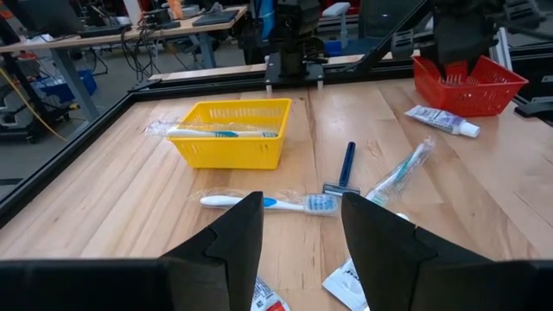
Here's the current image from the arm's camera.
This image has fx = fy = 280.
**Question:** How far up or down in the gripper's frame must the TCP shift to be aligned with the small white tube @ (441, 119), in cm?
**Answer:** down by 3.0

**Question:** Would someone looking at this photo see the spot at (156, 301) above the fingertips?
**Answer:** no

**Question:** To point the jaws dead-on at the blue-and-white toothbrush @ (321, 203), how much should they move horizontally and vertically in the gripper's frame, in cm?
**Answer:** right by 3.5 and down by 9.1

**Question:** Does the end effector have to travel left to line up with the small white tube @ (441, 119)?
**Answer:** no

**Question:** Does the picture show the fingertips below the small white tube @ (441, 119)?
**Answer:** yes

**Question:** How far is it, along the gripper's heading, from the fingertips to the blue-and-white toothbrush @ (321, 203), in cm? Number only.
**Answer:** 16.6

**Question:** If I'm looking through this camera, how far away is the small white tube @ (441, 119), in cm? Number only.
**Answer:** 40.3

